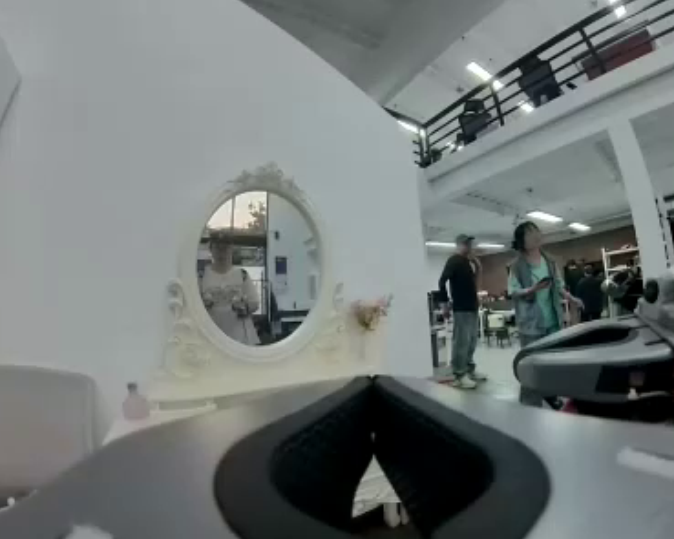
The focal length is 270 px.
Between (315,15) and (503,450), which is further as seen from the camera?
(315,15)

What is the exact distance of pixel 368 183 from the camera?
126.0cm

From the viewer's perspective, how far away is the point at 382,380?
102 millimetres

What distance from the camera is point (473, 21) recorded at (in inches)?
103.39

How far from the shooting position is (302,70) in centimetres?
117.1

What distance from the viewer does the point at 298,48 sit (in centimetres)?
117.9

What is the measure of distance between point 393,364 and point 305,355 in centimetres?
41.4

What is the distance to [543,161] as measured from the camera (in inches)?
100.47

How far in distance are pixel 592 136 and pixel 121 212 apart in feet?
11.56

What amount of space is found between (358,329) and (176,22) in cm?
158.4

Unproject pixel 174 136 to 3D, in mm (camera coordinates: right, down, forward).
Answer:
(-607, -471, 887)

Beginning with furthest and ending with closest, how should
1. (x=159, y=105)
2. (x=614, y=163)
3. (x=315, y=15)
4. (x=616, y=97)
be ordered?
(x=315, y=15) → (x=614, y=163) → (x=616, y=97) → (x=159, y=105)

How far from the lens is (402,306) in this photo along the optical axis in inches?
49.55

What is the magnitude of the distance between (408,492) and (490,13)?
15.591 feet

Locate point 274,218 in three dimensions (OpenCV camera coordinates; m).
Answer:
(-0.242, -0.195, 1.054)

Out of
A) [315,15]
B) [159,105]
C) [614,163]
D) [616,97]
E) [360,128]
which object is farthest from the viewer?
[315,15]

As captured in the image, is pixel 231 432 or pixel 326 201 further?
pixel 326 201

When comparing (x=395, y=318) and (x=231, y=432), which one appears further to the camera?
(x=395, y=318)

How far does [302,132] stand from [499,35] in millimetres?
4199

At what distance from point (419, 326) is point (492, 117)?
10.853 ft

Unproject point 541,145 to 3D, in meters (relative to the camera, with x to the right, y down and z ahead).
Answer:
(2.198, -1.336, 2.317)

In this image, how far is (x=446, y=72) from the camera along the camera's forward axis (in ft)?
11.97

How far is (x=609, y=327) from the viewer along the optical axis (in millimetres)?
153
